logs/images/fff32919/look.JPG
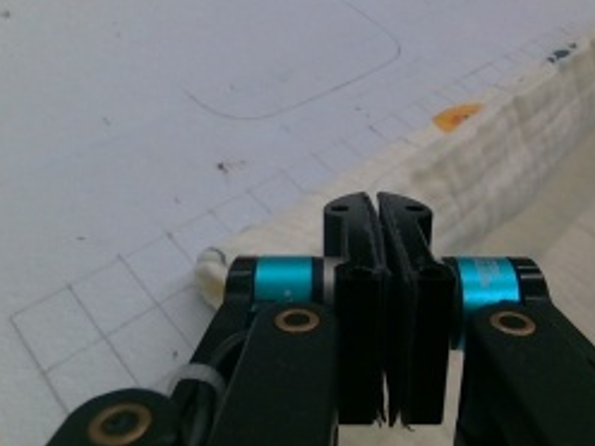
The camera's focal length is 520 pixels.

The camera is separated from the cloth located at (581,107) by 20.3 cm.
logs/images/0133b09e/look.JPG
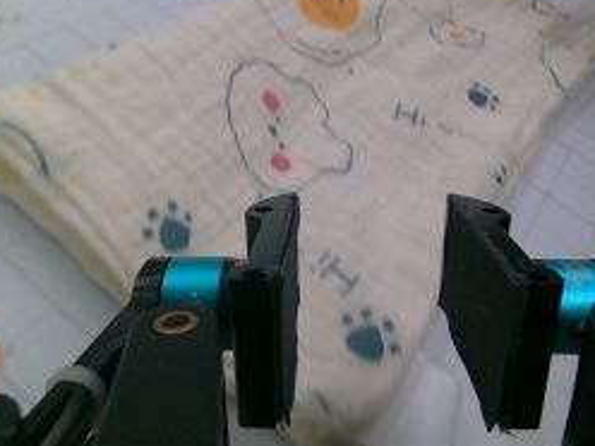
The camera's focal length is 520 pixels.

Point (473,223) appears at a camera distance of 9.1 cm.
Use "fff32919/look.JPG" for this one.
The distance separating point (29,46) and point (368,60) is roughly 18.1 cm.
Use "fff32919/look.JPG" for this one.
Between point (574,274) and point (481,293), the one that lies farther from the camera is point (574,274).
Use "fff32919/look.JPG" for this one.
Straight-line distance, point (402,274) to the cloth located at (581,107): 16.4 cm.
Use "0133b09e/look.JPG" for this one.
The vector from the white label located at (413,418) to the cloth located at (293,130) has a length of 11.1 cm.
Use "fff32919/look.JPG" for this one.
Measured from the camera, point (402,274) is 8.3 cm away.
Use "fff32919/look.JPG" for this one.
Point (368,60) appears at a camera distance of 30.6 cm.
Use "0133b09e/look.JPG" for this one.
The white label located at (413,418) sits 14.5 cm from the camera.
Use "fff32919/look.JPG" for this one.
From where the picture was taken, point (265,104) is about 26.4 cm away.
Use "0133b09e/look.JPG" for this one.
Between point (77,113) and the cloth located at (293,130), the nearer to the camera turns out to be point (77,113).
